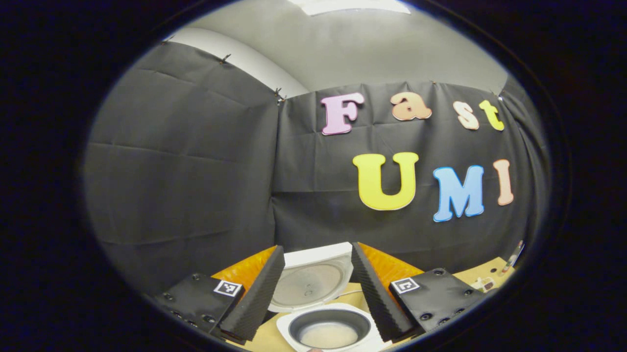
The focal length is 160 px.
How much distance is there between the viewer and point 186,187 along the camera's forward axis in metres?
0.51

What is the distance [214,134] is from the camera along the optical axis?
650 mm

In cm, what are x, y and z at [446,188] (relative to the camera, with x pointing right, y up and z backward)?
(66.6, -6.2, -56.9)

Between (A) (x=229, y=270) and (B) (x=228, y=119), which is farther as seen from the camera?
(B) (x=228, y=119)

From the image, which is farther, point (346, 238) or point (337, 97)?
point (337, 97)

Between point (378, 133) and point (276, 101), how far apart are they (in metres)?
0.86

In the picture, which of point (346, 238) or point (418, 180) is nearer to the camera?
point (418, 180)

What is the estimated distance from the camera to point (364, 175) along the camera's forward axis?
0.77m

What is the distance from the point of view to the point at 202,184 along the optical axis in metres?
0.58

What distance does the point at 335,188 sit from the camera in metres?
0.83

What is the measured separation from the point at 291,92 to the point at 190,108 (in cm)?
217.6

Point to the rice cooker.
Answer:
[329,328]

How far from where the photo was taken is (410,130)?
0.70 m

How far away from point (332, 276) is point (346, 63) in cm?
283.7

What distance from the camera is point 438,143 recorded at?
0.62 metres

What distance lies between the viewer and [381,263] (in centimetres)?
9.6

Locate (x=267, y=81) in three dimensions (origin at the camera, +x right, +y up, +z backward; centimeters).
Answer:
(-65.5, 154.8, -176.1)

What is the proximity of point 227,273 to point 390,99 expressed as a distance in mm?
1098
